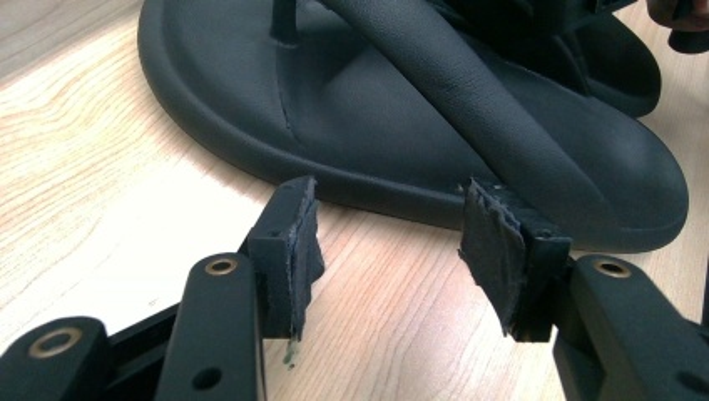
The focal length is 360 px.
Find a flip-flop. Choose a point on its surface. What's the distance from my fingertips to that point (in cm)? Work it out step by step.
Where the fingertips would meet: pixel (387, 207), depth ≈ 11.2 cm
Flip-flop: pixel (288, 94), depth ≈ 15.0 cm
Ahead = object depth - fingertip depth = 15.0 - 11.2 = 3.8 cm
Right of the fingertips ≈ -3.7 cm
Down from the fingertips ≈ -4.6 cm
Total distance = sqrt(ahead^2 + right^2 + down^2) = sqrt(3.8^2 + (-3.7)^2 + (-4.6)^2) = 7.0 cm
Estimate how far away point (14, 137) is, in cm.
12.9
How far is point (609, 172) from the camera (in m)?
0.18
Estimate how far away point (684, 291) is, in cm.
20.4
